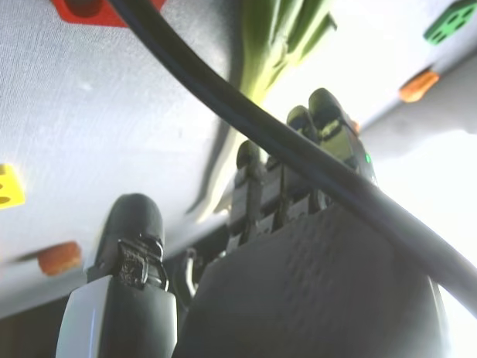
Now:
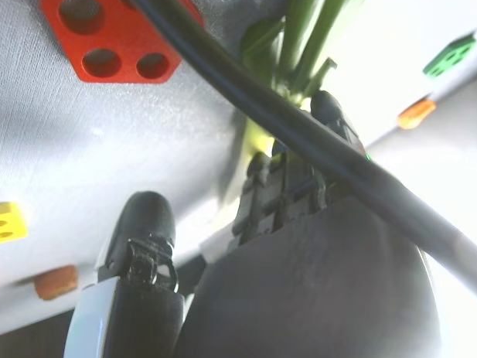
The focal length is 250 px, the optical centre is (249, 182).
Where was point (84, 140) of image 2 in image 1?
[73, 96]
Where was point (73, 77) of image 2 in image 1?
[56, 20]
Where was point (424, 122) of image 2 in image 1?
[427, 95]
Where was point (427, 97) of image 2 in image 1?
[429, 67]
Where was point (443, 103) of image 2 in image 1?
[446, 75]
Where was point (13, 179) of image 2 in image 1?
[5, 138]
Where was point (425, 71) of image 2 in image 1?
[426, 36]
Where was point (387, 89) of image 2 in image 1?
[387, 55]
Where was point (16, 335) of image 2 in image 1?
[25, 316]
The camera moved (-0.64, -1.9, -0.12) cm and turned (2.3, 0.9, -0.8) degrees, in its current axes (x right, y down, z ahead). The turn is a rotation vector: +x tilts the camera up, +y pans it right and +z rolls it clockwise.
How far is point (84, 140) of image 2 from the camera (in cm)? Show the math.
Match in image 1: (73, 96)
Lens distortion: small
Corrected for the turn = (73, 96) rotated by (-2.3, -0.9, 0.8) degrees = (71, 104)
Shift in y = 104 - 140 = -36 px
Pixels from centre = 104 - 182 = -78 px
Depth = (focal length · move down - pixels from centre · move ahead) / shift = (250 · (-1.9) - (-78) · (-0.12)) / (-36) = (-475 - 9.36) / (-36) = -484.36 / (-36) = 13.5 cm
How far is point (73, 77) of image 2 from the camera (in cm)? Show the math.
Match in image 1: (56, 20)
Lens distortion: small
Corrected for the turn = (56, 20) rotated by (-2.3, -0.9, 0.8) degrees = (57, 29)
Shift in y = 29 - 77 = -48 px
Pixels from centre = 29 - 182 = -153 px
Depth = (focal length · move down - pixels from centre · move ahead) / shift = (250 · (-1.9) - (-153) · (-0.12)) / (-48) = (-475 - 18.36) / (-48) = -493.36 / (-48) = 10.3 cm
